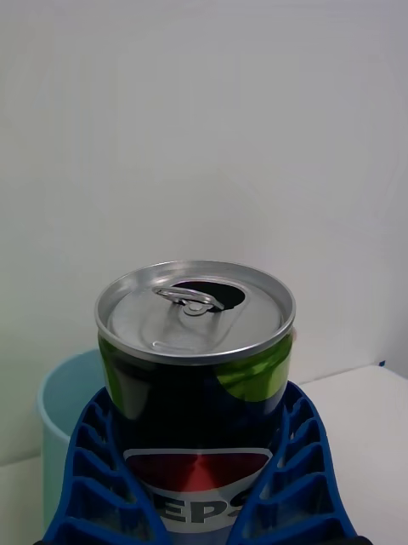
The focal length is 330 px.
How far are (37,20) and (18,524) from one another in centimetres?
54.4

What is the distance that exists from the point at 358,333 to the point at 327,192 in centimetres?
38.7

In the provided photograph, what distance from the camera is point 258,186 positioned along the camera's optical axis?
0.531 m

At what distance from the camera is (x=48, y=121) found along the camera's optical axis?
1.187 ft

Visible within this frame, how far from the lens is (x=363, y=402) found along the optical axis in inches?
28.87

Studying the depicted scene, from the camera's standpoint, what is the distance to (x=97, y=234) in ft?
1.401

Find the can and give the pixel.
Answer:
[198, 375]

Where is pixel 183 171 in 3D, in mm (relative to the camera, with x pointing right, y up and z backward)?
(-27, 141, -460)

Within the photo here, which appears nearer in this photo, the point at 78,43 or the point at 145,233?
the point at 78,43

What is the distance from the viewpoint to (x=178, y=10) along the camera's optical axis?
390 mm

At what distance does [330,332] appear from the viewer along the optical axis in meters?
0.751

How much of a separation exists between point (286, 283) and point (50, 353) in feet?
1.369

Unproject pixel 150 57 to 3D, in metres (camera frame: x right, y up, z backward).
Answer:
(-0.062, 0.257, -0.393)

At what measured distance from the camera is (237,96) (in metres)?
0.465

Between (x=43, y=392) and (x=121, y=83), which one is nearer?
(x=43, y=392)

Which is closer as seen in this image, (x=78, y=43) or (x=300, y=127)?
(x=78, y=43)

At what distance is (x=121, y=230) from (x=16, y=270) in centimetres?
13.3

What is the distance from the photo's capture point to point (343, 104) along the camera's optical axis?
55.8cm
